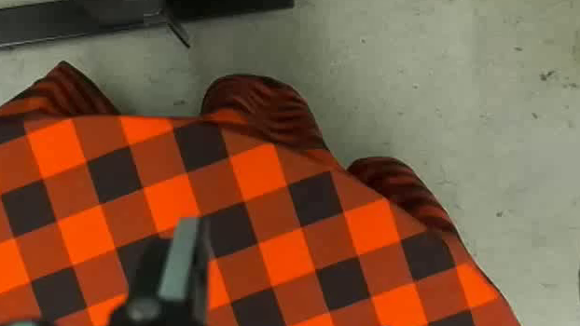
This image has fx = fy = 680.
Tell me how far into the scene the spot at (398, 251) sits, measured from the camera. Report lengths in inches. Round it. Number only.
24
Tell me how far into the scene the spot at (330, 276) sits, measured from the camera. Report lengths in inches. Round it. Number only.
24
Tell me how far into the scene the spot at (480, 161) sits, measured from the camera. Report lengths in inches. Round it. Number only.
54
Tell me how far into the scene the spot at (34, 37) sits, measured from the camera. Report lengths in inches. Round it. Number only.
49
Tell me how far into the scene the spot at (68, 161) sits, measured from the camera. Report lengths in inches. Round it. Number only.
23
Tell me how far into the scene the spot at (393, 319) sits, measured from the camera. Report lengths in inches. Round it. Number only.
24
Can you measure the spot at (480, 161) to the spot at (398, 251) (inches)? Round it. Number only.
32
Range to the spot at (440, 298) (inches)? Round it. Number only.
24
